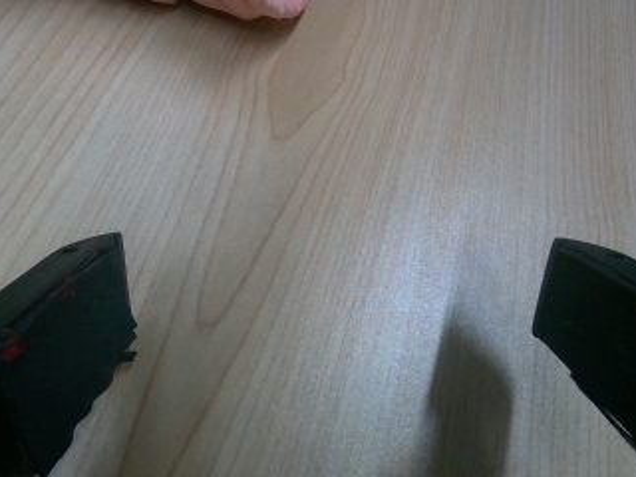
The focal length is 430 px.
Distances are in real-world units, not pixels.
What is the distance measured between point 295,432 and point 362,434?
0.015 metres

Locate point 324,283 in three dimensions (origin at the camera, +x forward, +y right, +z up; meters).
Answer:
(0.110, 0.002, -0.011)

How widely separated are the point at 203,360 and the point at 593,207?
0.119 meters

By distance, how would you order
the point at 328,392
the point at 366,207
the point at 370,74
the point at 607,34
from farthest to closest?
the point at 607,34 → the point at 370,74 → the point at 366,207 → the point at 328,392

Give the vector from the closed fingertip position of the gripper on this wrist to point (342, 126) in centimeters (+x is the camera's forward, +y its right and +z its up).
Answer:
(1.9, 0.5, 4.2)

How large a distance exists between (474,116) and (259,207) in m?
0.077

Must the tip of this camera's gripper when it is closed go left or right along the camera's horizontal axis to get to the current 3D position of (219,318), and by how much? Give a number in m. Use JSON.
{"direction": "left", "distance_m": 0.026}

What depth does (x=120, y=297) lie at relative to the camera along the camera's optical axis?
79 millimetres

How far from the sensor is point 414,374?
103mm

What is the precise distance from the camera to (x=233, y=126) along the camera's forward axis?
0.418 ft

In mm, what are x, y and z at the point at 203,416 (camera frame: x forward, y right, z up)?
(93, -25, -39)

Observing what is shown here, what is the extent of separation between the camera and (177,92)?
13.0 centimetres

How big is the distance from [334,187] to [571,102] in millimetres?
92

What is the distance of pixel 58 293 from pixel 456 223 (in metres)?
0.099

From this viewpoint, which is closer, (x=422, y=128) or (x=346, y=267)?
(x=346, y=267)

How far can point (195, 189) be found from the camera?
0.117m

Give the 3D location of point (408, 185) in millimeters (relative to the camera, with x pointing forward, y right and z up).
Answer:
(127, 26, 15)

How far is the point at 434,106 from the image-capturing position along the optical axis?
0.142 metres

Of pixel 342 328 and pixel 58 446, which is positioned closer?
pixel 58 446

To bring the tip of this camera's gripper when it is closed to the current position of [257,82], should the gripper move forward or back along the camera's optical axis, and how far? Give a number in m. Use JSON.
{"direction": "forward", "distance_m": 0.022}

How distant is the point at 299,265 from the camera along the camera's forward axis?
0.365 feet

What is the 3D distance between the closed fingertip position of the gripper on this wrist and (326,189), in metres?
0.023

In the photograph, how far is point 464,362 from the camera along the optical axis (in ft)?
0.349

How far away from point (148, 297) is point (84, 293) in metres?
0.035

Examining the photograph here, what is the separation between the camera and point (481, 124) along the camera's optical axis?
0.141 meters

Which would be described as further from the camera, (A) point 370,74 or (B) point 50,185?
(A) point 370,74

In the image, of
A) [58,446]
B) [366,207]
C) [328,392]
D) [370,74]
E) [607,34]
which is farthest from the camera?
[607,34]
